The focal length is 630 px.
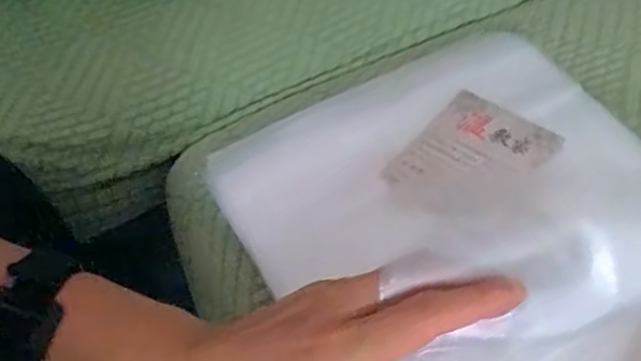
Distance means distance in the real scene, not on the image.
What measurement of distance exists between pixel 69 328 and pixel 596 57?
409 mm

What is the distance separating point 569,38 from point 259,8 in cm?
24.8

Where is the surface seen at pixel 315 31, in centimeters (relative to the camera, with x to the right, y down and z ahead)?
(-0.4, -12.2, 51.1)

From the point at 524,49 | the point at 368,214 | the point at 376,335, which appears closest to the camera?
the point at 376,335

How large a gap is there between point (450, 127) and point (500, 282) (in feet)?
0.531

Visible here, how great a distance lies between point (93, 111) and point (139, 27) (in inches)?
3.26

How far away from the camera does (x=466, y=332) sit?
309 mm

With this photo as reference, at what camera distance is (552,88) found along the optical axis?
1.441 feet

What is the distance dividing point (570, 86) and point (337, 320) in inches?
10.46

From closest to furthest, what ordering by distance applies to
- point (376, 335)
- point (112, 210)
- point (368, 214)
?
1. point (376, 335)
2. point (368, 214)
3. point (112, 210)

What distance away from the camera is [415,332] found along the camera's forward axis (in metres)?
0.277

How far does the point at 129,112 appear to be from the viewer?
0.482 m

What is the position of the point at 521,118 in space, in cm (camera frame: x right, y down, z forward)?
(13.6, -4.2, 42.5)

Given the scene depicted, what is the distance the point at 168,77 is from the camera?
1.593 ft

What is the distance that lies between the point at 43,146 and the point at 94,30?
0.109m

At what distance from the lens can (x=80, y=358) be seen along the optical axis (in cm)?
30.1

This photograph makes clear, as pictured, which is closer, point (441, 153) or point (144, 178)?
point (441, 153)

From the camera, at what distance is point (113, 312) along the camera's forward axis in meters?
0.323

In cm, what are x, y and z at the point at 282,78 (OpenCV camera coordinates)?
(-3.1, -8.2, 50.6)

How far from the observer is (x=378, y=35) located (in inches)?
20.42

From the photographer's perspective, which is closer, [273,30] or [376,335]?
[376,335]

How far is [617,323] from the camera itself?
0.308 metres

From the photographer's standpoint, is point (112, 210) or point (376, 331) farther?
point (112, 210)
